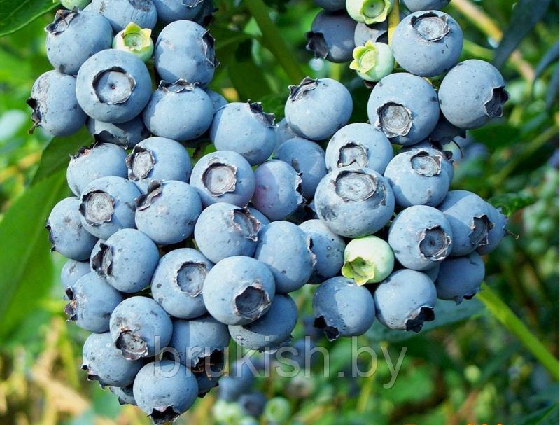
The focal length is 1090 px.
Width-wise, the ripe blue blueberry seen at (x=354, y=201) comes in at 1.6 cm.
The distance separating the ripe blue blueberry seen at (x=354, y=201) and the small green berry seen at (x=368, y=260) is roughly 1.3 cm.
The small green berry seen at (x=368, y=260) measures 1.1 cm across.
